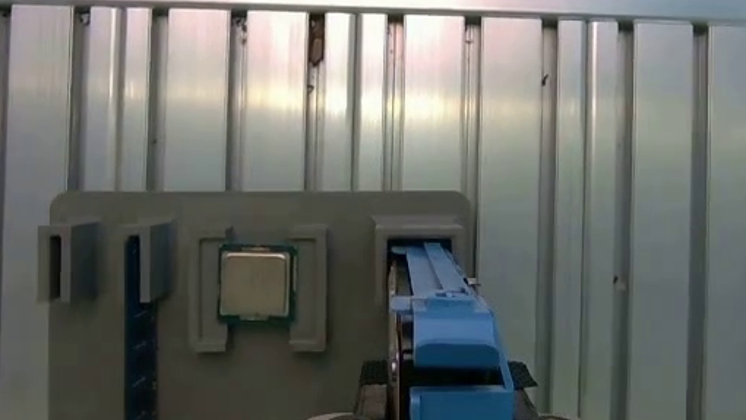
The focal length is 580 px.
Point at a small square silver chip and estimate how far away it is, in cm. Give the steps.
Position in the image: (253, 272)
Endpoints: (219, 282), (289, 285)
Apparent span = sqrt((289 - 219)^2 + (285 - 282)^2) = 70 px
Real span: about 3.3 cm
Depth = focal length * real span / apparent span = 580 * 3.3 / 70 = 27.3 cm
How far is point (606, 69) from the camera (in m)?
0.301
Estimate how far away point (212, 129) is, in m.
0.294
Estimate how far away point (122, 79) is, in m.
0.294
